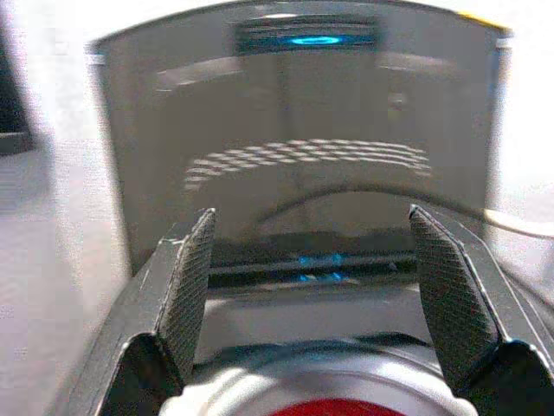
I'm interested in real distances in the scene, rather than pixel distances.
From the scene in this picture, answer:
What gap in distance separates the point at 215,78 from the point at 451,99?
0.25 metres

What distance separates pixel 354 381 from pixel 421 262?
0.44 meters

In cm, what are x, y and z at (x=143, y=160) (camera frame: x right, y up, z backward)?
(-14.6, 4.9, -37.7)

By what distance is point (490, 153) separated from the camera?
1.261 feet

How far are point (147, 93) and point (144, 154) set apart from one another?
6.3cm

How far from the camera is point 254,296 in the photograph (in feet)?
1.33

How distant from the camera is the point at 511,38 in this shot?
36.1cm

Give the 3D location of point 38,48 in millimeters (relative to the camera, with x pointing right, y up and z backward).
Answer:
(-333, 217, -486)

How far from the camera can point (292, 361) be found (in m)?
0.47

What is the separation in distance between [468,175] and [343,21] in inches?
8.49

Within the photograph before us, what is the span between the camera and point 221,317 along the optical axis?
0.41 metres

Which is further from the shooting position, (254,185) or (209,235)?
(254,185)

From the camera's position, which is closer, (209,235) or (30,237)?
(209,235)

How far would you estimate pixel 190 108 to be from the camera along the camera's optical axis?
0.37 meters

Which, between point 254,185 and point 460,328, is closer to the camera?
point 460,328

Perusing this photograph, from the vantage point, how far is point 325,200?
405 millimetres

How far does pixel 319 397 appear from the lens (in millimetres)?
491

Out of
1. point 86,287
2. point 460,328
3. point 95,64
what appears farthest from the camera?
point 86,287

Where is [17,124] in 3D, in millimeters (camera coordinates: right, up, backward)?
(-345, 108, -462)

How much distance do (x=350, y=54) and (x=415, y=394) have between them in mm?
433

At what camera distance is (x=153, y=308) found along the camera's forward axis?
6.9 centimetres

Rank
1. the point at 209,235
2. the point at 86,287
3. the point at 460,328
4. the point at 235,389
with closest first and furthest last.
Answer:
the point at 460,328 < the point at 209,235 < the point at 235,389 < the point at 86,287

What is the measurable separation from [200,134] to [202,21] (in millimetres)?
113
